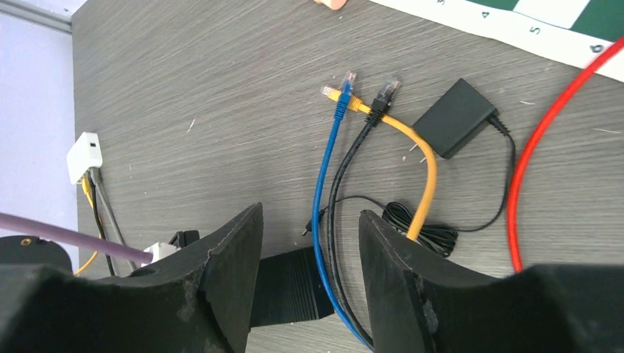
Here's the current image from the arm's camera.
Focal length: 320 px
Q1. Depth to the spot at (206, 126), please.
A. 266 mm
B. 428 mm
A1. B

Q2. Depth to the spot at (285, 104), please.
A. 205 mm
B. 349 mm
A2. B

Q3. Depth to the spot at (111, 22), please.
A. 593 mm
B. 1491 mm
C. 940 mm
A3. A

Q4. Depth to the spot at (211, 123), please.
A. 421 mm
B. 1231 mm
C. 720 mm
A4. A

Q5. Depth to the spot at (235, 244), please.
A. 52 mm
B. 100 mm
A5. B

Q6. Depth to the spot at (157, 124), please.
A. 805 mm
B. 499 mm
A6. B

